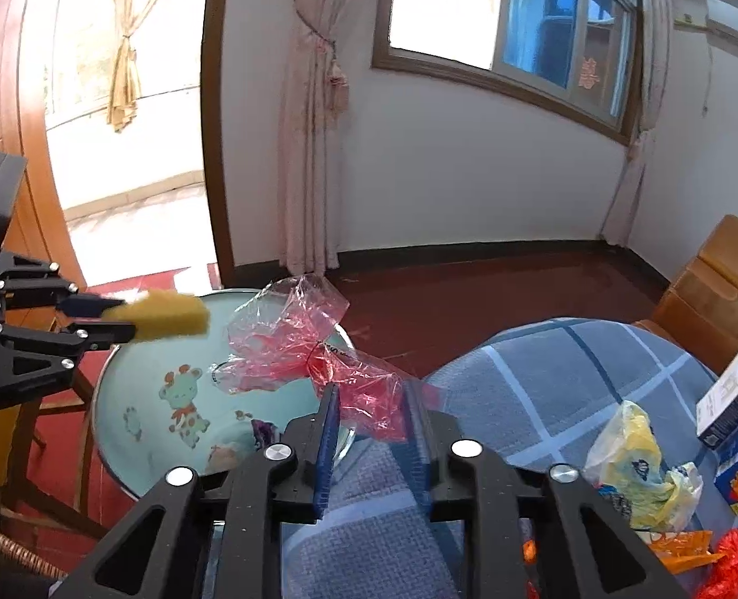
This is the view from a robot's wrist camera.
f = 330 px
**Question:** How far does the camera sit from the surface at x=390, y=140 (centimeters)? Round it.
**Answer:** 112

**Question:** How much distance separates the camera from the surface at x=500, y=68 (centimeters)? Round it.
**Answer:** 108

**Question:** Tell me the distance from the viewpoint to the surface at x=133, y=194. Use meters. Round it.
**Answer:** 2.10

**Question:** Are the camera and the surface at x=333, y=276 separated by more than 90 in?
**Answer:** Nope

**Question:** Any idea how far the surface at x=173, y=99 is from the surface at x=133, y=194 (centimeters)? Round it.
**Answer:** 85

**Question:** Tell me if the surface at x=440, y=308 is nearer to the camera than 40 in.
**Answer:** Nope

